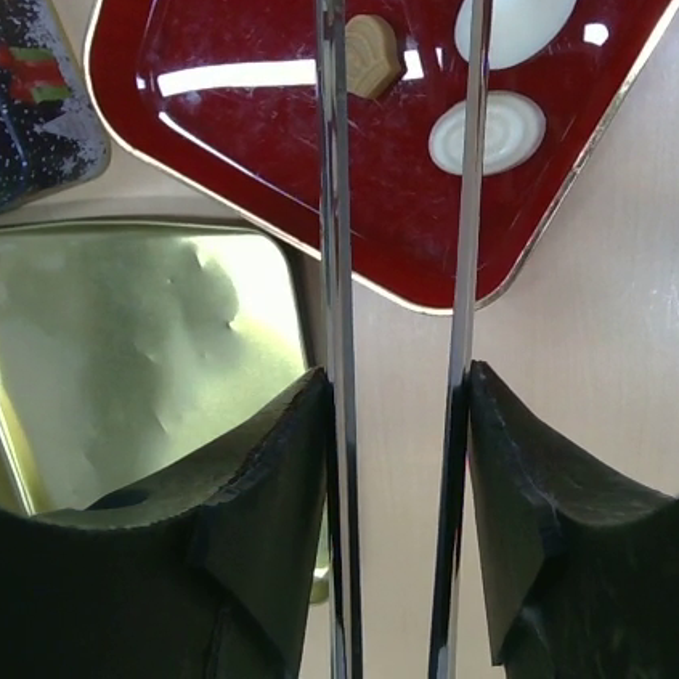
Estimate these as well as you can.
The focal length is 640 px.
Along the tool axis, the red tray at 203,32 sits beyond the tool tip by 13.3 centimetres.
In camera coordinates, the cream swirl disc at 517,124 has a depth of 20.0 centimetres.
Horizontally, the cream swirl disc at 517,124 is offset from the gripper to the right.
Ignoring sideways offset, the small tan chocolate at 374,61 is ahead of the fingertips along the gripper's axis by 10.5 centimetres.
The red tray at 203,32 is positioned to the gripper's left.
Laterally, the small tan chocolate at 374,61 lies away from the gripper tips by 0.9 centimetres left.
